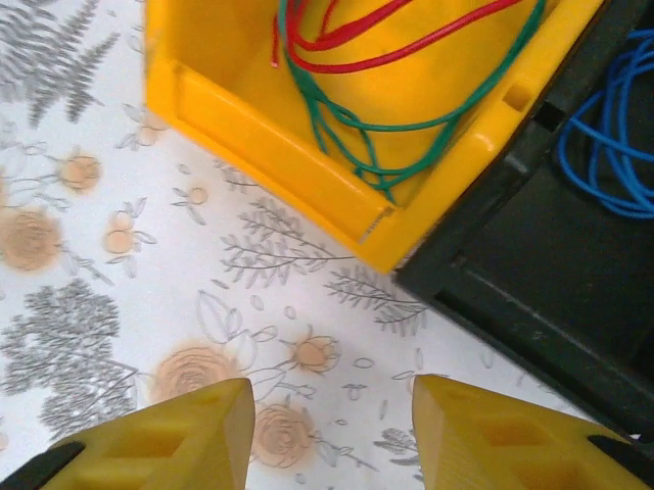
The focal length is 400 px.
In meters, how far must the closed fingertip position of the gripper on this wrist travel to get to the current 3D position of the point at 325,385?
0.088

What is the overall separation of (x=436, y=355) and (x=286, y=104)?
133mm

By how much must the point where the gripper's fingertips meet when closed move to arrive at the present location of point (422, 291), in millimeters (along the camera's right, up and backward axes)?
(33, 18, -54)

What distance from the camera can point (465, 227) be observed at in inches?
4.84

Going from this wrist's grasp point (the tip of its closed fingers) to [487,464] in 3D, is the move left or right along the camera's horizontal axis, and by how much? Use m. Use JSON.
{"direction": "right", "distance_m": 0.022}

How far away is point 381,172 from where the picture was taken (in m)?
0.178

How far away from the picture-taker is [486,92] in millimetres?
165

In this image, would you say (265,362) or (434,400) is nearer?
(434,400)

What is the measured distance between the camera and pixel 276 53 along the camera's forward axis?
148 mm

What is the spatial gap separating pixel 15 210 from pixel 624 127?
0.275 metres

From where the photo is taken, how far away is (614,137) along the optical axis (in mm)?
178

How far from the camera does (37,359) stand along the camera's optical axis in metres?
0.179

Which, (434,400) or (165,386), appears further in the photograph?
(165,386)

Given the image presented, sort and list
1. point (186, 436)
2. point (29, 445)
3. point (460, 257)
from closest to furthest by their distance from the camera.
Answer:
point (186, 436) → point (460, 257) → point (29, 445)

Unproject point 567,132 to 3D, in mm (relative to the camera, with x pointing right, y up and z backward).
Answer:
(108, 51, -179)

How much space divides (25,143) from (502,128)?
0.694ft

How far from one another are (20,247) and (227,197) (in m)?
0.100

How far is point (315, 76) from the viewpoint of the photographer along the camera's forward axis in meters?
0.185

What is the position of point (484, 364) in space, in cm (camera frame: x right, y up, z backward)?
(6.9, -5.4, -17.7)

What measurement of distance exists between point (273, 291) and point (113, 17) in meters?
0.158

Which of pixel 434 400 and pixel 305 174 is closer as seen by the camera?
pixel 434 400

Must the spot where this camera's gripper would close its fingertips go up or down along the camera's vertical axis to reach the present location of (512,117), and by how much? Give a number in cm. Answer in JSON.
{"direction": "up", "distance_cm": 7.0}

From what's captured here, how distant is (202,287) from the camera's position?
18.2cm

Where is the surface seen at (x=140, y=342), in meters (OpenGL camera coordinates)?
(-0.086, -0.044, -0.180)

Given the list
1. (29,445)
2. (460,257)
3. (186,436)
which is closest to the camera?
(186,436)

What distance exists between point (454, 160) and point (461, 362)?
0.103 m

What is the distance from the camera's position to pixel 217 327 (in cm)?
18.0
